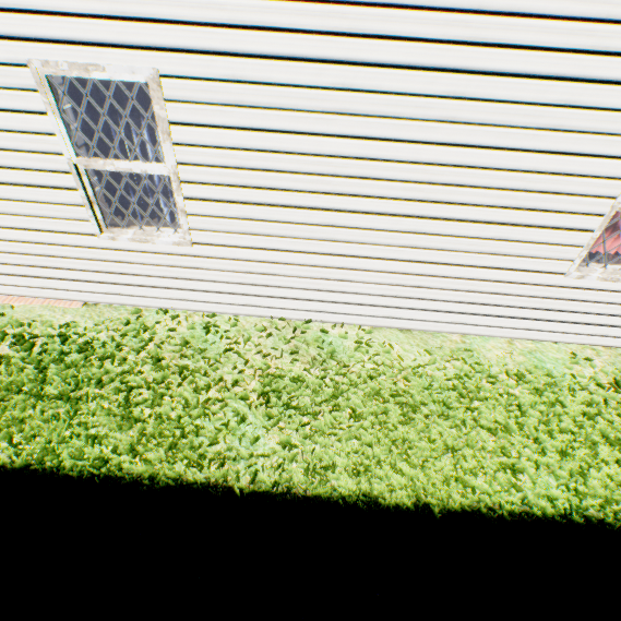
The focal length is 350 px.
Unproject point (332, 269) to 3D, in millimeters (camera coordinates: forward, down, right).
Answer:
(3874, -453, 239)

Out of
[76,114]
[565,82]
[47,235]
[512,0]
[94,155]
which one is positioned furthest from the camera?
[47,235]

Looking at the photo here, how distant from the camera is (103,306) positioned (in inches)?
174

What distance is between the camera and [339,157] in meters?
3.09

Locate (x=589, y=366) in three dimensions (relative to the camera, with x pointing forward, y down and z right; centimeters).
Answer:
(415, 66, 328)

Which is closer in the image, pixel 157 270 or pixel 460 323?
pixel 157 270

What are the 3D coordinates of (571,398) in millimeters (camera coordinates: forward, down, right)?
(3719, 940, 2757)

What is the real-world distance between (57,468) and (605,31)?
16.8ft

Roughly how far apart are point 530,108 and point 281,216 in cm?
222

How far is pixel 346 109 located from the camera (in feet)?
9.32

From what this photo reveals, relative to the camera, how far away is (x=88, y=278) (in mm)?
4176

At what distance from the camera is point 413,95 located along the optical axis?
2.75 metres

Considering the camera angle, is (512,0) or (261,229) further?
(261,229)

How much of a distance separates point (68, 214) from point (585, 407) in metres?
5.79

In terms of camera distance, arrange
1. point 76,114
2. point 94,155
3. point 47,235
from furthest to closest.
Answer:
point 47,235, point 94,155, point 76,114

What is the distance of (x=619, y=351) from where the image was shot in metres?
4.36

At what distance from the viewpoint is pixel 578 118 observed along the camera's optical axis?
2.79 m

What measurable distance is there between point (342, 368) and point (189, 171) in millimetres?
2503

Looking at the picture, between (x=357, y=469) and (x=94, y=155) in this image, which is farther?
(x=94, y=155)

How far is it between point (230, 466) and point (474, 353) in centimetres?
305

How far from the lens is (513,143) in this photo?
2.94 m

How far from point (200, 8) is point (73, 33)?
3.27 feet

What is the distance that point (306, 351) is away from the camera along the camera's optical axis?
405 centimetres
